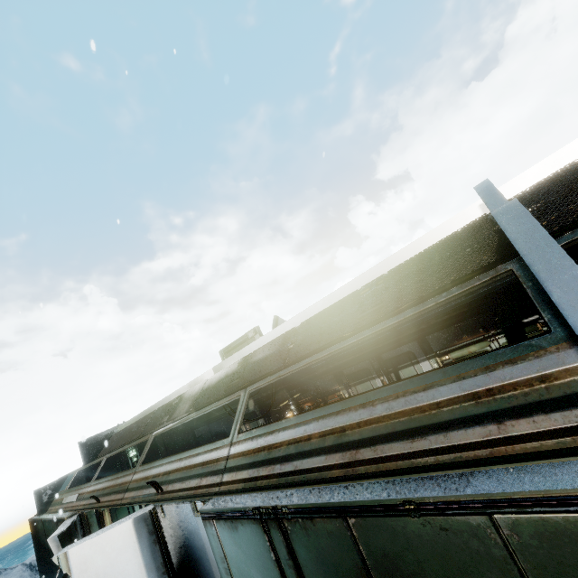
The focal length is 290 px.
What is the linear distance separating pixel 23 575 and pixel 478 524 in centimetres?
2289

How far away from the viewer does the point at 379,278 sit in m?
4.56

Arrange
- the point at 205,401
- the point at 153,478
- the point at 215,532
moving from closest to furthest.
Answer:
the point at 215,532 → the point at 153,478 → the point at 205,401

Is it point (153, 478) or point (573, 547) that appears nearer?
point (573, 547)

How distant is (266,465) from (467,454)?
1.98m

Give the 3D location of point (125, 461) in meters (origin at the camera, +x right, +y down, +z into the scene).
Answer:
(-8.19, 8.59, 14.44)

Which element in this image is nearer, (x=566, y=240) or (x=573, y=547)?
(x=573, y=547)

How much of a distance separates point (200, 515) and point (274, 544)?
3.68 feet

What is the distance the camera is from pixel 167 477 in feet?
15.0

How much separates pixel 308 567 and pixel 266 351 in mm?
3958

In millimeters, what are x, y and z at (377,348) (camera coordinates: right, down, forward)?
(2869, 1908, 9320)

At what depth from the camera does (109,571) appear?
154 inches

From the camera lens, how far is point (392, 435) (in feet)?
6.96

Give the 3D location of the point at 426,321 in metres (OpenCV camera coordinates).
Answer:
(3.90, 0.93, 8.18)

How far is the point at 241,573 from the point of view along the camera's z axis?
2.73 meters

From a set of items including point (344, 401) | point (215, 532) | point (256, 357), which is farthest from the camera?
point (256, 357)

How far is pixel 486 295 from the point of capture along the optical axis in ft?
23.8

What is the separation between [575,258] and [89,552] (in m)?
10.1

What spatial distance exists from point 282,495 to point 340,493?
685mm

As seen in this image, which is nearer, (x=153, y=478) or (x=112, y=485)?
(x=153, y=478)

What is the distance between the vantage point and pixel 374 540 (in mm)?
1808

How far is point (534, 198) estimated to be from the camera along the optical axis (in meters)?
3.21

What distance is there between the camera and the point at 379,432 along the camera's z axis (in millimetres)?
2215
